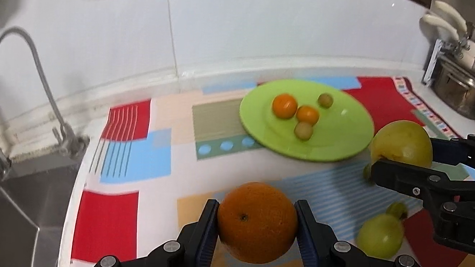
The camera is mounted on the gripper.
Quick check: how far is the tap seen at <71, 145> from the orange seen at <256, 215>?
386 millimetres
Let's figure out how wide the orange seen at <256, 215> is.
38 millimetres
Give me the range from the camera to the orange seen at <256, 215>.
95 millimetres
